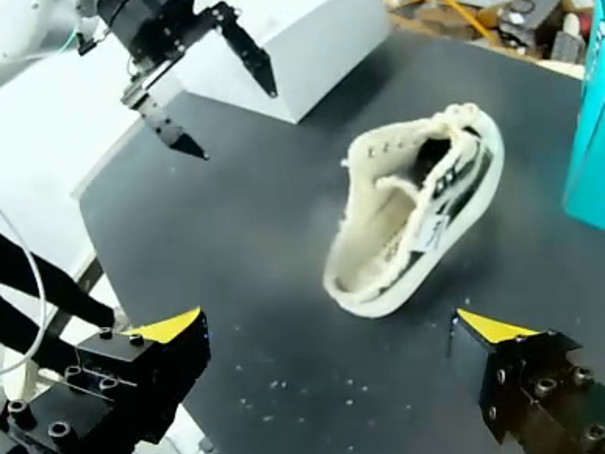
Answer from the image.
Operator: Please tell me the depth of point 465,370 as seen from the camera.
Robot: It's about 0.096 metres away.
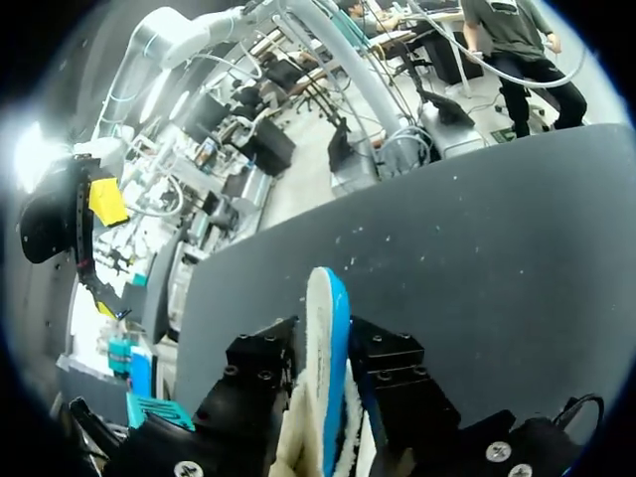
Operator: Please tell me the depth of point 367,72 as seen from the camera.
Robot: It's about 0.610 metres away.
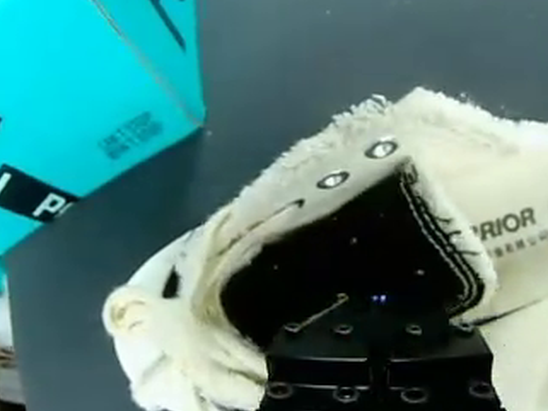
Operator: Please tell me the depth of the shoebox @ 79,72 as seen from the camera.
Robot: It's about 0.165 metres away.
